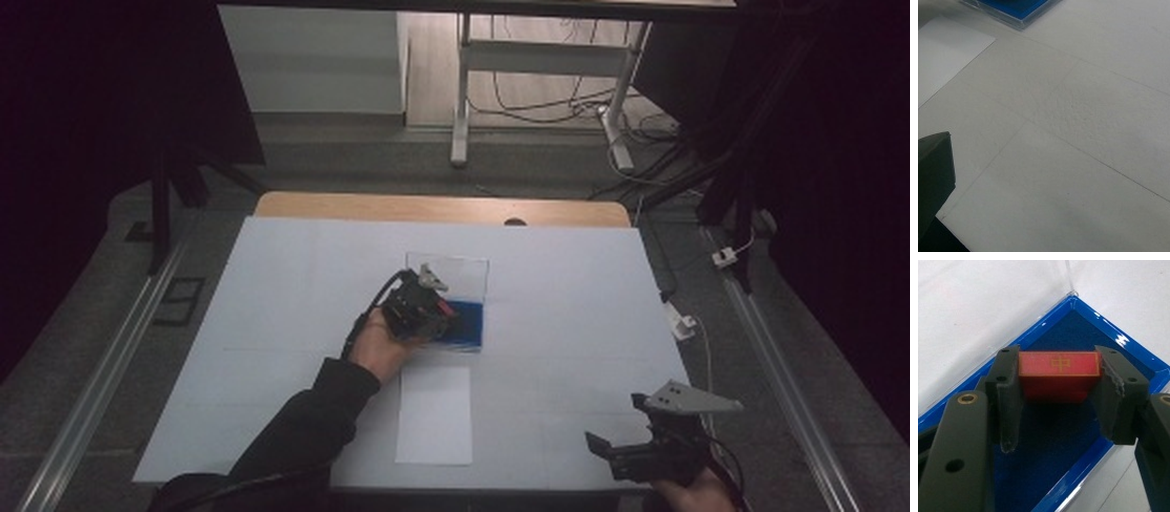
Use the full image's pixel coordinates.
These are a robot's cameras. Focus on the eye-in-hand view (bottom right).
<question>Where along the depth axis is the red block at <1059, 373>, counting from the camera, in cm? Round it.</question>
<answer>Estimated at 8 cm.</answer>
<question>Looking at this photo, is pixel <1160, 269> farther from the camera than pixel <1071, 457>? Answer yes or no.</question>
<answer>yes</answer>
<question>need distance pixel <1071, 457> to the red block at <1059, 373>
Answer in cm. Round it.</question>
<answer>Best guess: 5 cm.</answer>
<question>Order pixel <951, 296> and pixel <1106, 327> by distance to the camera: which is closest?</question>
<answer>Closer: pixel <1106, 327></answer>
<question>Figure out whether pixel <936, 395> or pixel <1156, 272> is nearer the camera.</question>
<answer>That would be pixel <936, 395>.</answer>
<question>Camera distance of pixel <1168, 425>, in cm? Round it.</question>
<answer>Roughly 6 cm.</answer>
